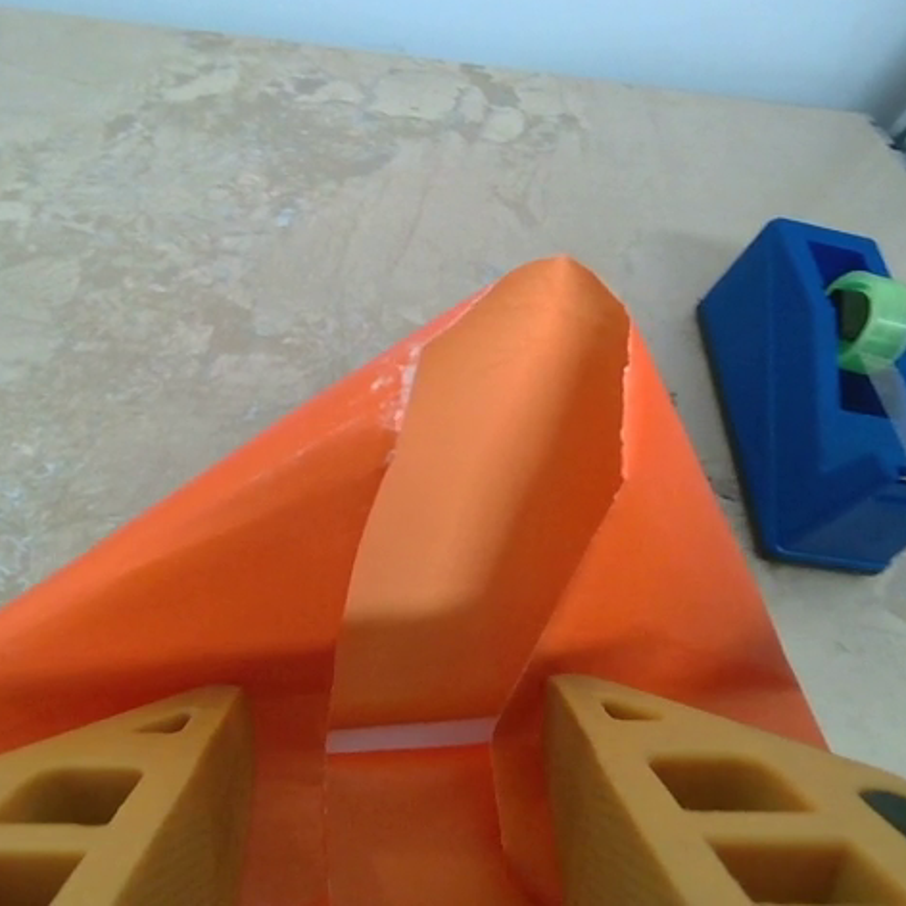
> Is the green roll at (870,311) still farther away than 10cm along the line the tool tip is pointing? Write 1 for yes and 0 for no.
1
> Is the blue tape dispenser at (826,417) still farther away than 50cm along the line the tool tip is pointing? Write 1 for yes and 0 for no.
0
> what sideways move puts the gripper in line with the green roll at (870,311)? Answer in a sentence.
Taken left-right from the claw, the green roll at (870,311) is located 20.3cm to the right.
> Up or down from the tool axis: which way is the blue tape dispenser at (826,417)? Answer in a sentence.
To aim directly at the blue tape dispenser at (826,417), the end effector must shift, in its own frame, down.
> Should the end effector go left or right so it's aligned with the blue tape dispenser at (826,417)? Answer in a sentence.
Relative to the gripper, the blue tape dispenser at (826,417) is on the right.
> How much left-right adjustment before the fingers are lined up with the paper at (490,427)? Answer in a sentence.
The horizontal offset in the image from the tool tip to the paper at (490,427) is 1.0cm to the right.
